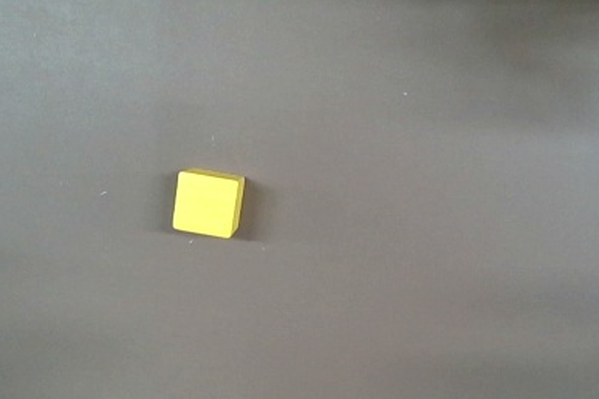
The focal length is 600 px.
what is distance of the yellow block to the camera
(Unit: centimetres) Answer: It's 49.7 cm away.
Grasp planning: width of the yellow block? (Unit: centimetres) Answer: 5.4 cm, roughly.
